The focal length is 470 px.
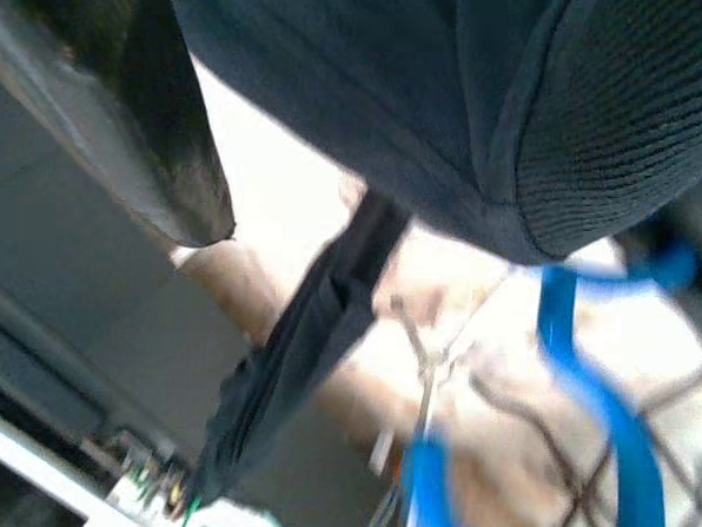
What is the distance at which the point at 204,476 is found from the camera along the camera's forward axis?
0.55m

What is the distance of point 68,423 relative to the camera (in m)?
1.01

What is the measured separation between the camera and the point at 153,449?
3.591 ft

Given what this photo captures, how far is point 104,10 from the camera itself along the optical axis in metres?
0.06

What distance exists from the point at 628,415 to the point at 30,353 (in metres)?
1.17

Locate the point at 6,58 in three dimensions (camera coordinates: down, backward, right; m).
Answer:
(-0.027, -0.061, -0.045)

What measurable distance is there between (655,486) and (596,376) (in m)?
0.04

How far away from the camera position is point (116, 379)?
3.223ft

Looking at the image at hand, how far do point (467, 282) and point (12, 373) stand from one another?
1.00 meters

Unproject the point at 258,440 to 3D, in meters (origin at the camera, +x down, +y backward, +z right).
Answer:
(0.198, -0.521, -0.104)

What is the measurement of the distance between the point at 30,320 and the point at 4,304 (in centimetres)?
5.5

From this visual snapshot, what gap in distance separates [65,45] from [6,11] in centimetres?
2.4

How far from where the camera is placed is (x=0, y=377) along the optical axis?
962mm

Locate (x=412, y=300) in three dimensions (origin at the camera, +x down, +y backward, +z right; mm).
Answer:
(93, -1188, 156)

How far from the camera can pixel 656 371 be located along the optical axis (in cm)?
104.5

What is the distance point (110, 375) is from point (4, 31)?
1.06m

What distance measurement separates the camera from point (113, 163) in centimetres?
6.6

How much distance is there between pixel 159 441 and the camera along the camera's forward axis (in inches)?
40.99
